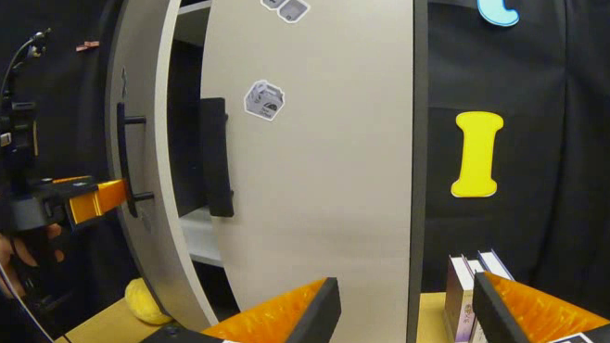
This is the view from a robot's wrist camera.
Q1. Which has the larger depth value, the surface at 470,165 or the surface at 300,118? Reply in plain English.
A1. For the surface at 470,165 versus the surface at 300,118, the deeper object is the surface at 470,165.

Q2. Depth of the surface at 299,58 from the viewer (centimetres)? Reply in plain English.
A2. The depth of the surface at 299,58 is 29.5 centimeters.

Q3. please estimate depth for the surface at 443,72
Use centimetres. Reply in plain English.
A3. In camera coordinates, the surface at 443,72 has a depth of 83.3 centimeters.

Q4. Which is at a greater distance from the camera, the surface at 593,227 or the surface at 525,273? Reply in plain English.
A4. Between the surface at 593,227 and the surface at 525,273, the one lying at greater depth is the surface at 525,273.

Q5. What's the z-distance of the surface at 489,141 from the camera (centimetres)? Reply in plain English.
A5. The distance between the lens and the surface at 489,141 is 86.4 centimeters.

